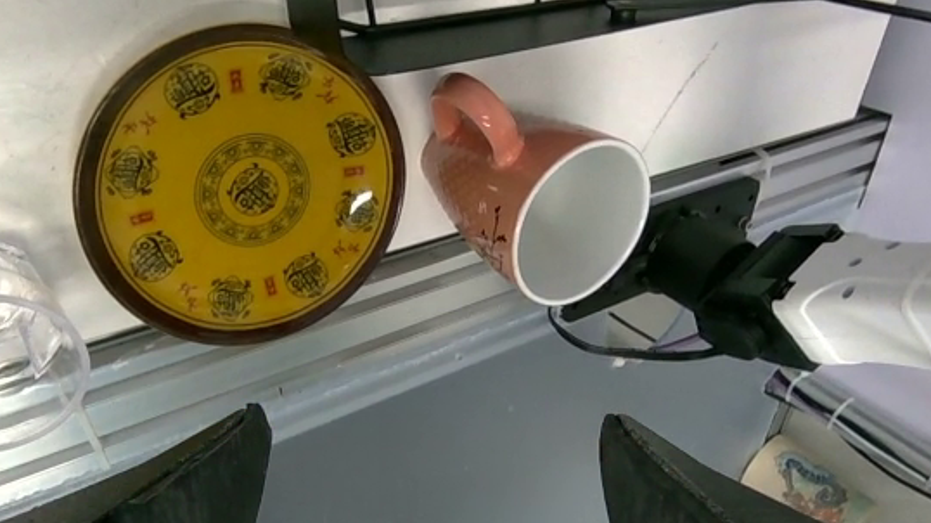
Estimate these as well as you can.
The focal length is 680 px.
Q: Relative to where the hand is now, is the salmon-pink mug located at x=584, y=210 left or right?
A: Right for the salmon-pink mug located at x=584, y=210.
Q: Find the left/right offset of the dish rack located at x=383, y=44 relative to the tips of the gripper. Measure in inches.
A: Close to 1.1 in to the left.
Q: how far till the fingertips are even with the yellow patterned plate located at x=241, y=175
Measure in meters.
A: I'd say 0.176 m.
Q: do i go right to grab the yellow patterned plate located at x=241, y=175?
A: no
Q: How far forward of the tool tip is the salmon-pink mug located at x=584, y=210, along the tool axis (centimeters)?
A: 19.2 cm in the pointing direction.
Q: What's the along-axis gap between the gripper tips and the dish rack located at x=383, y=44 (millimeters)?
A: Around 191 mm forward.
